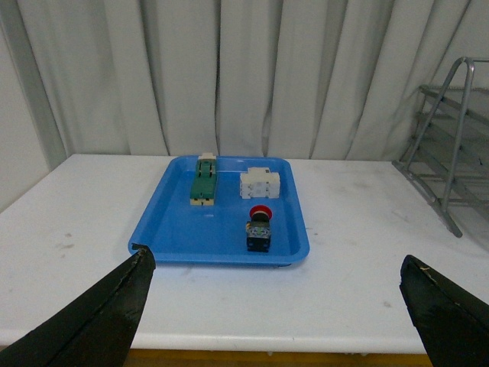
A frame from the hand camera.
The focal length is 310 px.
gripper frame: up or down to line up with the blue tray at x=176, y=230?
Go down.

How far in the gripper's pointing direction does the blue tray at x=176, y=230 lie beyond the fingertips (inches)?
Looks like 13 in.

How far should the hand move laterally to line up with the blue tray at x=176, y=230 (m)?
My estimate is 0.12 m to the left.

